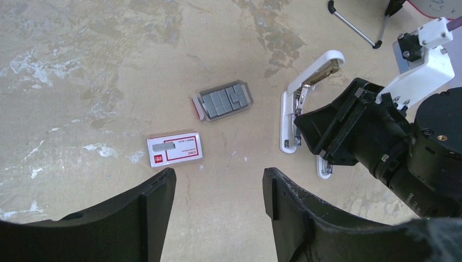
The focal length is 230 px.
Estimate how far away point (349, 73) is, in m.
0.475
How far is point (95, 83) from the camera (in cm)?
29.1
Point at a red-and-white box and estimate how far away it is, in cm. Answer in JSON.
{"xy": [177, 148], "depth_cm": 30.9}
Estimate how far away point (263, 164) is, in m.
0.376
